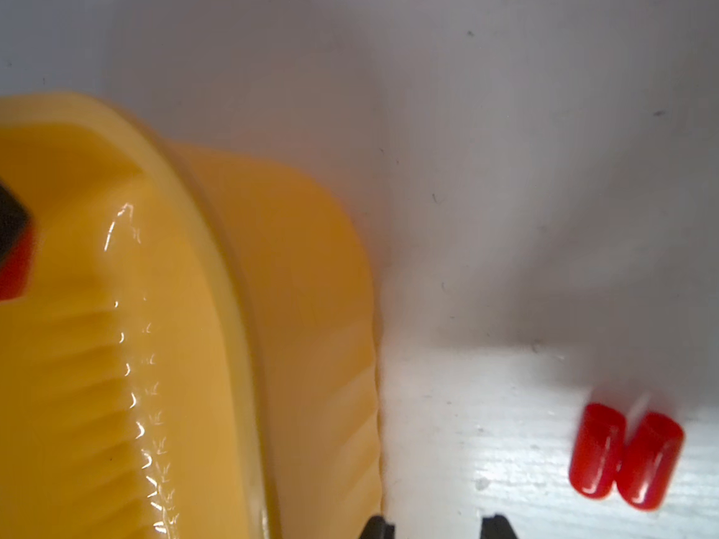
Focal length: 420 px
When you look at this photo, can you tell me which of the two, the surface at column 557, row 97 or the surface at column 371, row 506, is positioned farther away from the camera that took it? Return JSON. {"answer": "surface at column 371, row 506"}
closer one? the surface at column 524, row 163 / the surface at column 23, row 325
Return JSON. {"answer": "surface at column 524, row 163"}
Estimate the distance between the camera and the surface at column 1, row 502. I need it in mm. Return JSON. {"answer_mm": 189}
Compare the surface at column 351, row 537 with the surface at column 146, row 28: which one is closer to the camera? Return JSON. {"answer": "surface at column 351, row 537"}
Estimate, in the real 3D scene, the distance from the surface at column 557, row 97 to the surface at column 1, row 502. I need it in mm. Return JSON. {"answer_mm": 247}
